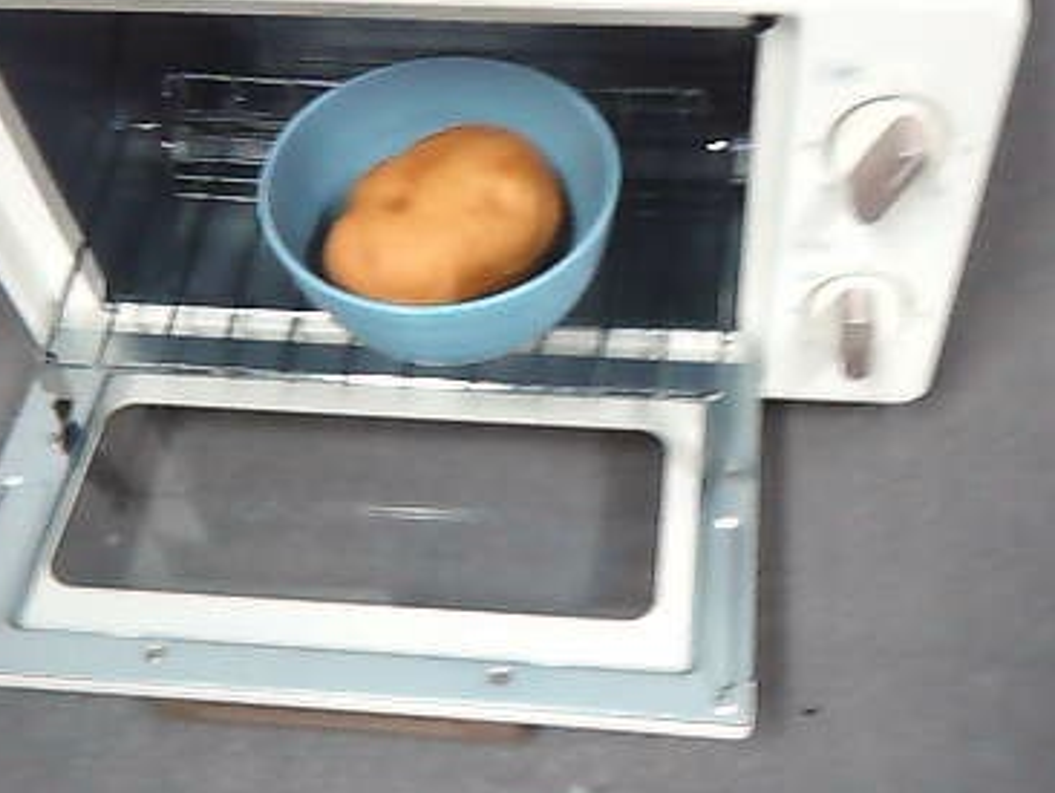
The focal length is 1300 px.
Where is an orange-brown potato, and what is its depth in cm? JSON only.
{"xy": [445, 217], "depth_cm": 42.4}
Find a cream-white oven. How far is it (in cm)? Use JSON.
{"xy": [900, 21], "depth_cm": 36.9}
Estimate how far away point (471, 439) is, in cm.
55.1
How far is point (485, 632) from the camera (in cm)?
48.0
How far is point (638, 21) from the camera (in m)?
0.380
